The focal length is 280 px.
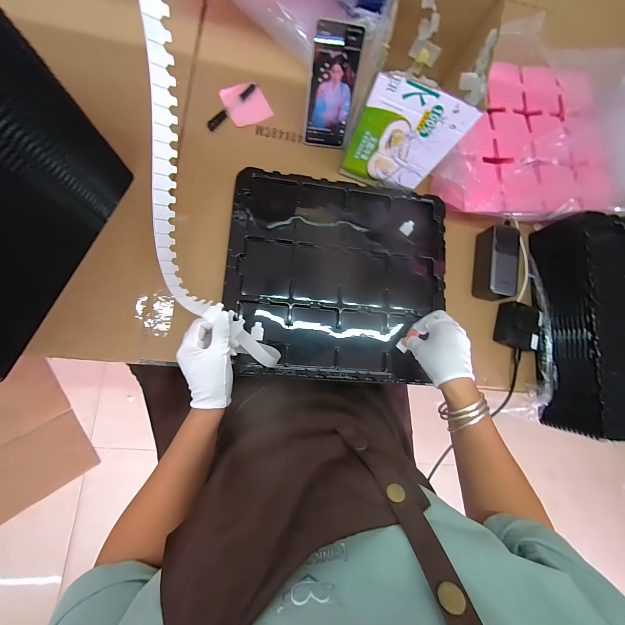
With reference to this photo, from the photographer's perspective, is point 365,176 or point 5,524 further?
point 5,524

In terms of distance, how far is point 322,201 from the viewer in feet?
1.547

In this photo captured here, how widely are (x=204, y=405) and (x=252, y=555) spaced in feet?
0.576

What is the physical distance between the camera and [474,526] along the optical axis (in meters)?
0.220

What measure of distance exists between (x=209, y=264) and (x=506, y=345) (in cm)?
55.2

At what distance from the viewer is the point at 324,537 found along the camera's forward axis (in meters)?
0.236

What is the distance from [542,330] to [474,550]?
44.8 cm

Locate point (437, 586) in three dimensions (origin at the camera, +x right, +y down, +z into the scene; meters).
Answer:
(0.085, 0.186, 0.188)

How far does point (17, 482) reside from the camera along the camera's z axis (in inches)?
40.44

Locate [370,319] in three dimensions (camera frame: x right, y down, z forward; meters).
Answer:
(0.098, 0.012, 0.467)

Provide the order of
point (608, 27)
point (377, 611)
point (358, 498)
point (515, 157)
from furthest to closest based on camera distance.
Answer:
point (608, 27), point (515, 157), point (358, 498), point (377, 611)

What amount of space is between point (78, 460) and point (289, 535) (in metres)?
1.292

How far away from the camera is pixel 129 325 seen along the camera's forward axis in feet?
1.451

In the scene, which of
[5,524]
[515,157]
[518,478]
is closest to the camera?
[518,478]

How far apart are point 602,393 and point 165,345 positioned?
0.691 metres

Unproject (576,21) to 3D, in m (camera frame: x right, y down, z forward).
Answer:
(0.663, -0.732, 0.696)

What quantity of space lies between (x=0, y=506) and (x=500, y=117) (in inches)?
74.61

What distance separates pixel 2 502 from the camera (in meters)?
1.008

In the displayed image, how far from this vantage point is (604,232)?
475mm

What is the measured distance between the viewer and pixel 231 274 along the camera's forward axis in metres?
0.441

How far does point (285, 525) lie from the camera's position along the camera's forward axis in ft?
0.804

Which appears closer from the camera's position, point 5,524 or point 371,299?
point 371,299

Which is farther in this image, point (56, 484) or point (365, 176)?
point (56, 484)
